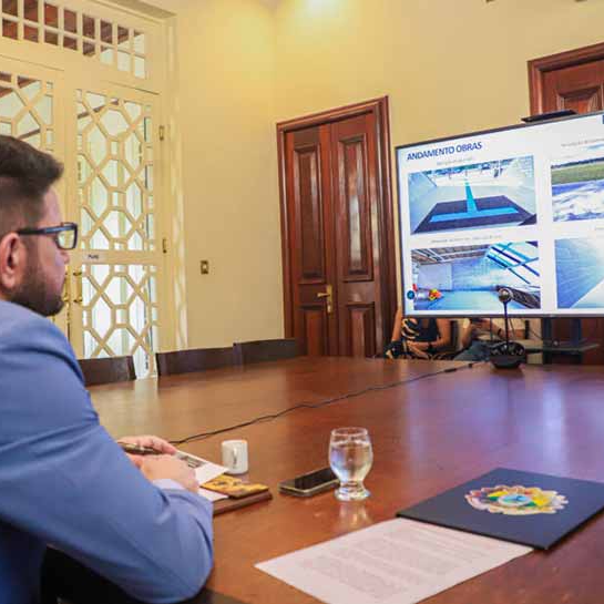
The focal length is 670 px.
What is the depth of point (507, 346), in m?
2.60
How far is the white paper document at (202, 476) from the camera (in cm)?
113.2
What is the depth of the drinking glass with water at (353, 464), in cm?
98.7
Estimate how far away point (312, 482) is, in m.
1.02
